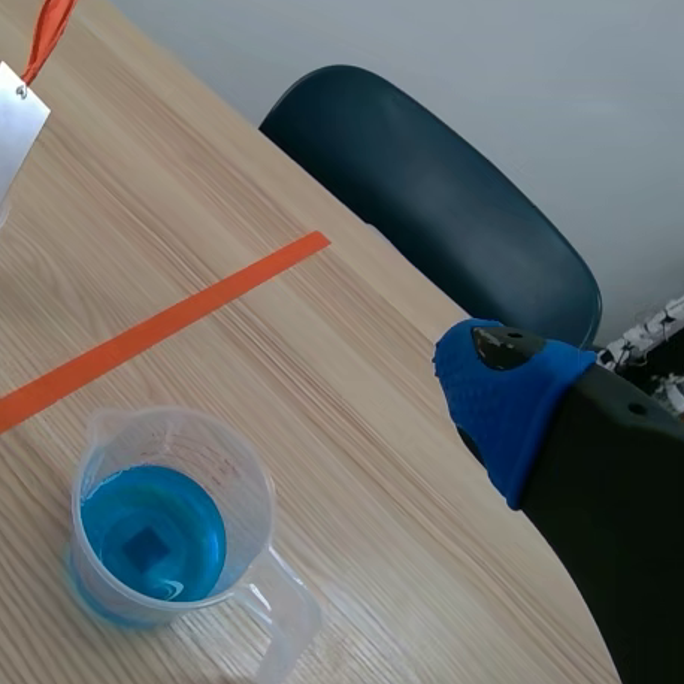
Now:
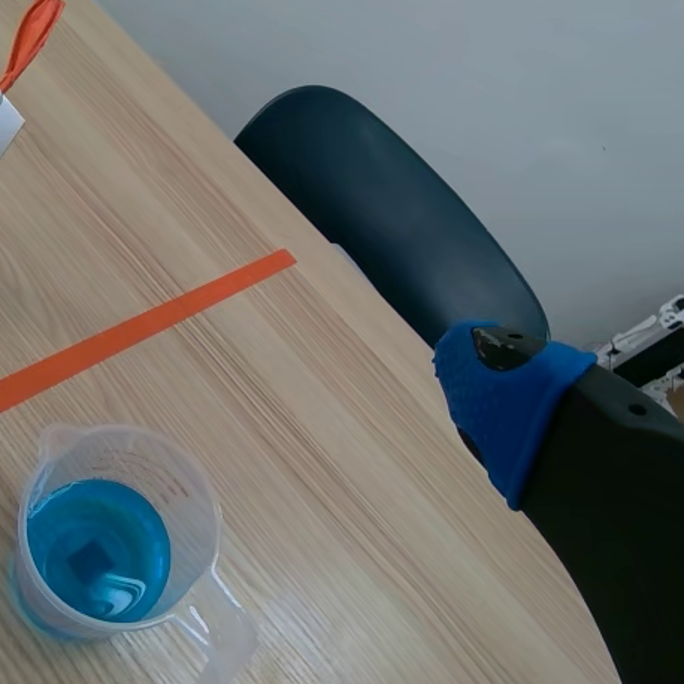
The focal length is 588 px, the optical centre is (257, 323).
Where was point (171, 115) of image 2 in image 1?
[193, 107]
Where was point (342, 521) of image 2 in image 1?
[398, 499]
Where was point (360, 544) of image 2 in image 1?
[418, 521]
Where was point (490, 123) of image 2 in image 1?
[519, 92]
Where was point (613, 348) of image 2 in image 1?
[666, 316]
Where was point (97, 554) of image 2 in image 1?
[152, 541]
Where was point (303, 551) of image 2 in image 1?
[360, 531]
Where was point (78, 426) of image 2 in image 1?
[124, 416]
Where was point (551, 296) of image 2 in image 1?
[596, 267]
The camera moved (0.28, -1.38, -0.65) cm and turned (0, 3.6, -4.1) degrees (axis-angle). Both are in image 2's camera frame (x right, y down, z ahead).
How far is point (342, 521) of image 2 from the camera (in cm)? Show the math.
Same point in image 1: (398, 499)
Lens distortion: small
With the camera's turn undone = (398, 499) rotated by (0, -3.6, 4.1) degrees = (347, 505)
Disparity in y = 505 - 521 = -16 px
Pixels from centre = 505 - 323 = 182 px
Depth = (focal length * move down - pixels from centre * move ahead) / disparity = (588 * (-1.38) - 182 * (-0.65)) / (-16) = (-811.44 - (-118.3)) / (-16) = -693.14 / (-16) = 43.3 cm
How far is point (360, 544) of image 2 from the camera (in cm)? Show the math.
Same point in image 1: (418, 521)
Lens distortion: small
With the camera's turn undone = (418, 521) rotated by (0, -3.6, 4.1) degrees = (365, 528)
Disparity in y = 528 - 544 = -16 px
Pixels from centre = 528 - 323 = 205 px
Depth = (focal length * move down - pixels from centre * move ahead) / disparity = (588 * (-1.38) - 205 * (-0.65)) / (-16) = (-811.44 - (-133.25)) / (-16) = -678.19 / (-16) = 42.4 cm
